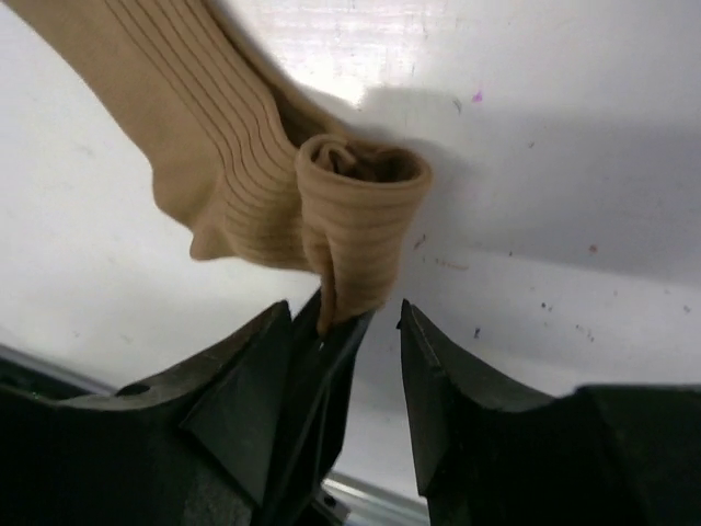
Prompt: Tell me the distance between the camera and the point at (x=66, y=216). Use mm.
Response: The depth is 261mm.

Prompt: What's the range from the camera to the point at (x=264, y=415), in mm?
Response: It's roughly 113mm from the lens.

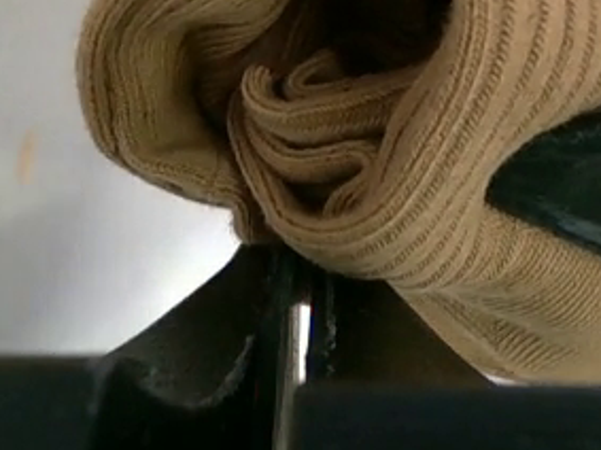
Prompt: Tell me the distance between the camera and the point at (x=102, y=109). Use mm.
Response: The depth is 112mm.

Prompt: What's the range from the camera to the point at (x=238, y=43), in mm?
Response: It's roughly 114mm from the lens.

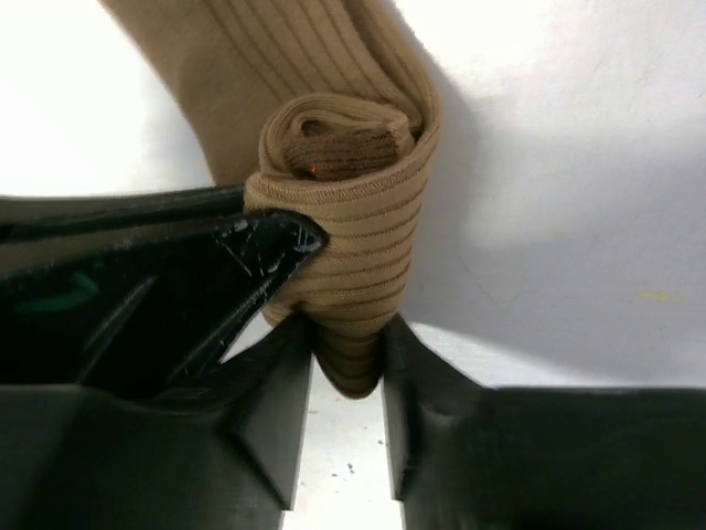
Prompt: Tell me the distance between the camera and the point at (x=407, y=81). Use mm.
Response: The depth is 110mm.

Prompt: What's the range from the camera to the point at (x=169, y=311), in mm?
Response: It's roughly 98mm from the lens.

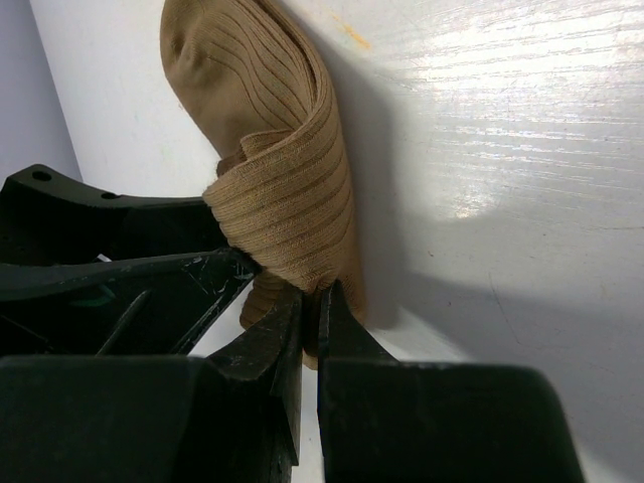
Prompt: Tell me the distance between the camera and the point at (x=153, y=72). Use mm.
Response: The depth is 270mm.

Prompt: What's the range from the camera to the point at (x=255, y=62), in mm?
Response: It's roughly 157mm from the lens.

